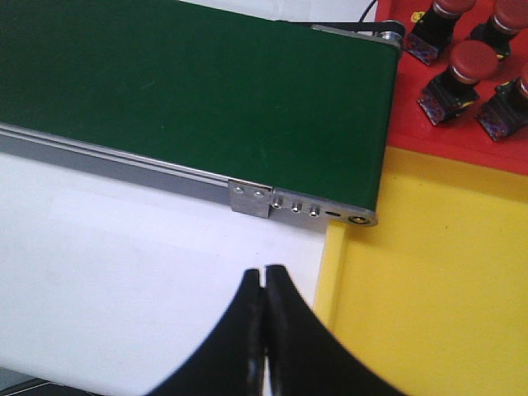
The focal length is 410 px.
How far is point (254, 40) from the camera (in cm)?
34.0
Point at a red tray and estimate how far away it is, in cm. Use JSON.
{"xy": [460, 139], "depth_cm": 38.7}
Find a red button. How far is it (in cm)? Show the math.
Location: (473, 58)
Endpoints: (458, 43), (490, 75)
Size in pixels = sqrt((490 - 458)^2 + (75 - 43)^2) = 45 px
Actual size: about 3.6 cm
Distance from the camera = focal length * actual size / size in pixels = 410 * 3.6 / 45 = 32.8 cm
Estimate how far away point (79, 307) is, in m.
0.33
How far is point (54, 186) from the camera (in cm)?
36.4
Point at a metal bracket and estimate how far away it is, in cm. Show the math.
Location: (250, 198)
Endpoints: (229, 194), (270, 203)
Size in pixels = sqrt((270 - 229)^2 + (203 - 194)^2) = 42 px
Actual size: about 3.3 cm
Distance from the camera = focal length * actual size / size in pixels = 410 * 3.3 / 42 = 32.2 cm
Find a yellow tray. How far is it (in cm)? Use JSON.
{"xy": [422, 292], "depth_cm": 33.5}
